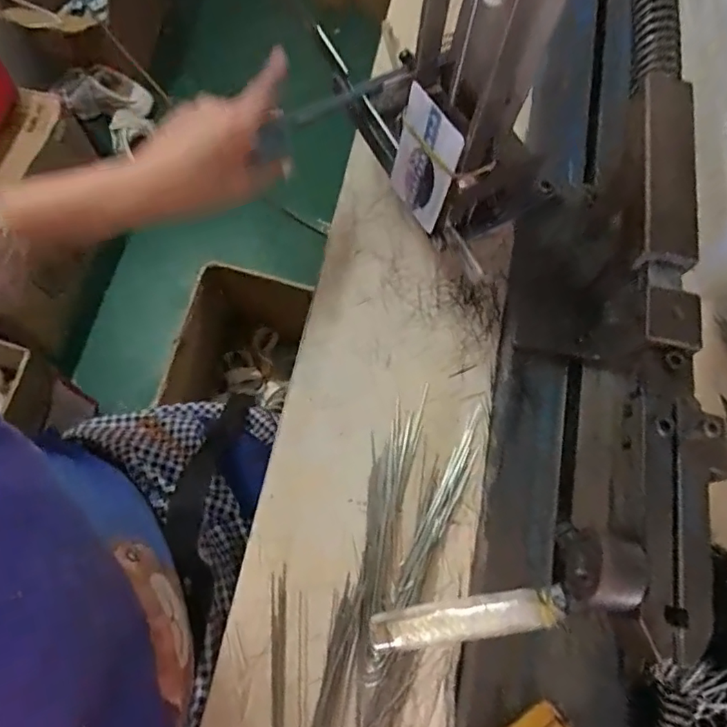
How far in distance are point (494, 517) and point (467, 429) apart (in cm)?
7.5

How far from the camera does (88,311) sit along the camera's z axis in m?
1.057

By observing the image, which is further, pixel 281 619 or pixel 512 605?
pixel 281 619

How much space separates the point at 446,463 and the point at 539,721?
0.551 ft

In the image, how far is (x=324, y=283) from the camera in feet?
1.455

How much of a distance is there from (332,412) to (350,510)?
0.245ft

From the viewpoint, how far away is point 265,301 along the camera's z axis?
0.988 metres

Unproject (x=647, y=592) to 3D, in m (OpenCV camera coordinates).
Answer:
(0.120, 0.097, 0.222)

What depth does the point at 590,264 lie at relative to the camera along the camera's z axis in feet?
1.284

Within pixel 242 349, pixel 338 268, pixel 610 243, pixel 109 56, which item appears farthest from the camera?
pixel 109 56

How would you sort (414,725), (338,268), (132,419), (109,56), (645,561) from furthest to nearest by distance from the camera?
(109,56)
(132,419)
(338,268)
(414,725)
(645,561)

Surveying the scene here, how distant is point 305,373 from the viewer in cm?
41.8

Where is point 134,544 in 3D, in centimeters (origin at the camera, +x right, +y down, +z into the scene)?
(-13.4, 10.6, 30.9)

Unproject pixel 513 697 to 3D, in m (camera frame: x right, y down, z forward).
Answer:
(0.095, 0.211, 0.332)

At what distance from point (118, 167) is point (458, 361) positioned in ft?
0.927

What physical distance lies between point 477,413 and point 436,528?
3.71 inches

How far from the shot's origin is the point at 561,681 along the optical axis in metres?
0.325

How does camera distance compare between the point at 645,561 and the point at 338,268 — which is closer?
the point at 645,561

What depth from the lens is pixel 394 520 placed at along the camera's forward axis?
386mm

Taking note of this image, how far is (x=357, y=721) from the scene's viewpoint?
0.344 meters

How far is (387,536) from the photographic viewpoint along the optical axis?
0.381 metres

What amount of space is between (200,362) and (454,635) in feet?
2.893

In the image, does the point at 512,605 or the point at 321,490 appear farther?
the point at 321,490
